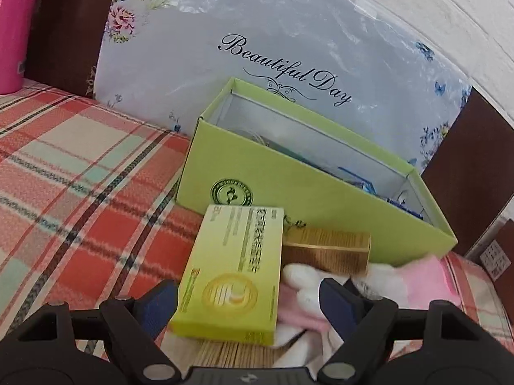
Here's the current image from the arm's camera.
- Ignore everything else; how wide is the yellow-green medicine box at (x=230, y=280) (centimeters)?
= 6.4
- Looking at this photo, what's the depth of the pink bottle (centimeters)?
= 27.7
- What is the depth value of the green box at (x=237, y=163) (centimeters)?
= 23.9
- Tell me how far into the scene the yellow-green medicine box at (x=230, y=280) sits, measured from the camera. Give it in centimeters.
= 19.5
